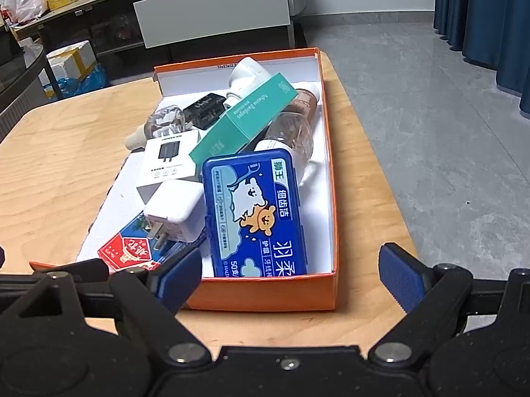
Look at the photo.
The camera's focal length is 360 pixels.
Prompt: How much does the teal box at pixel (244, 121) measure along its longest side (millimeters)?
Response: The real-world length of the teal box at pixel (244, 121) comes to approximately 120 mm.

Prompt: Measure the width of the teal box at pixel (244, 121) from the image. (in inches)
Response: Width-wise, the teal box at pixel (244, 121) comes in at 1.2 in.

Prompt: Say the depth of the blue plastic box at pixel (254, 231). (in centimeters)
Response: The z-distance from the camera to the blue plastic box at pixel (254, 231) is 22.2 cm.

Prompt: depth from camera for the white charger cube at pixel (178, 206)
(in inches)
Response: The white charger cube at pixel (178, 206) lies at roughly 9.8 in from the camera.

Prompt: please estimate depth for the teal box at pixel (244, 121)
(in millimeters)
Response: The camera sees the teal box at pixel (244, 121) at a depth of 284 mm.

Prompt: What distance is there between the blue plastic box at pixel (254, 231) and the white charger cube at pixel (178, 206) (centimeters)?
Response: Measured in 3D, the distance from the blue plastic box at pixel (254, 231) to the white charger cube at pixel (178, 206) is 6.6 cm.

